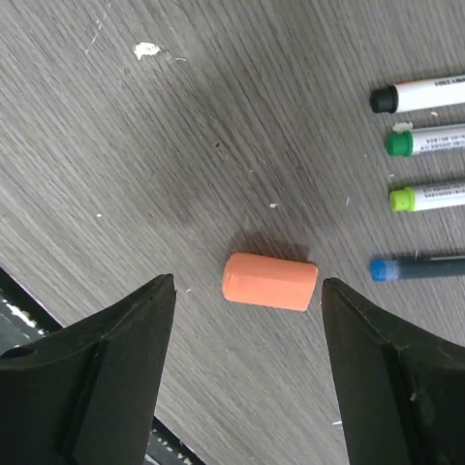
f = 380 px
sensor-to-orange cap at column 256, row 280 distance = 16.9 cm
